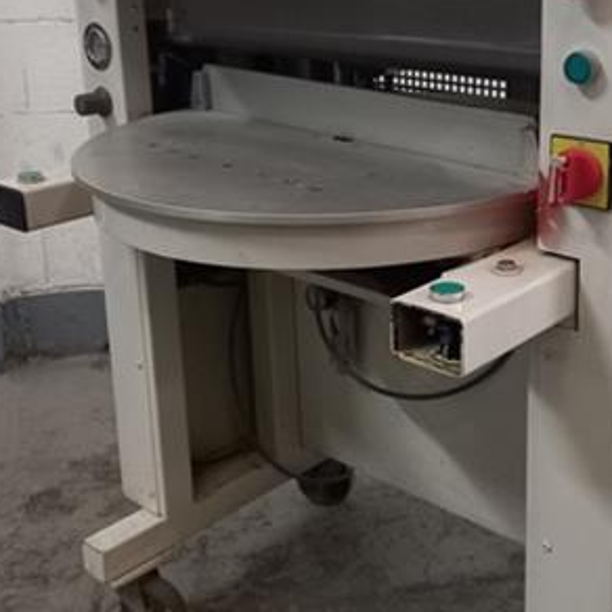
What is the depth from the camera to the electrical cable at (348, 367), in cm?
138.5
